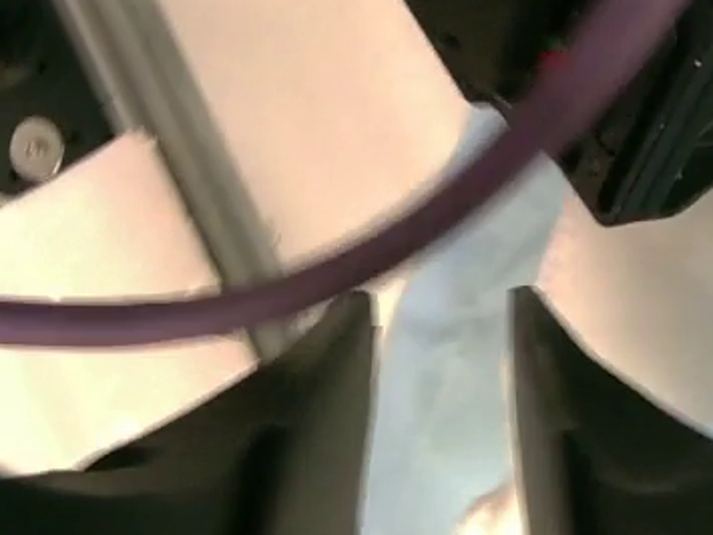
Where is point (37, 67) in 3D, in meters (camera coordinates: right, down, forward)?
(-0.156, -0.099, 0.409)

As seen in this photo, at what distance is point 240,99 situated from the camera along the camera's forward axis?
380 millimetres

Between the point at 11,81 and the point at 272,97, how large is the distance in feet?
0.45

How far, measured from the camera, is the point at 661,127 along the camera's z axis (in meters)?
0.13

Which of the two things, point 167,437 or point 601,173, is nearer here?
point 167,437

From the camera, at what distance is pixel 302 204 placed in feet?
1.24

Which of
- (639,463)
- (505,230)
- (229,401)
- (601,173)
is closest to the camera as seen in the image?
(639,463)

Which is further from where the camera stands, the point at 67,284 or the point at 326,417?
the point at 67,284

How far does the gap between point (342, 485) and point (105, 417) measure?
13.60 inches

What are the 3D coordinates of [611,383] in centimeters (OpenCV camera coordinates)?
(3.1, 1.4, 9.4)

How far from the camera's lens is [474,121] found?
0.34m

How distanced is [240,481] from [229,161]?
32.6 centimetres

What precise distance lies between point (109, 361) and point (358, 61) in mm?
197

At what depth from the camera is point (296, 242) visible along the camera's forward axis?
0.38 m

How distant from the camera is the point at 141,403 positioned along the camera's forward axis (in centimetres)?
42.0

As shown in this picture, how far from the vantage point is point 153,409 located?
1.372 ft

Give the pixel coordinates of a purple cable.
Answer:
[627, 57]

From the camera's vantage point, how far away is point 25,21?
1.333 ft
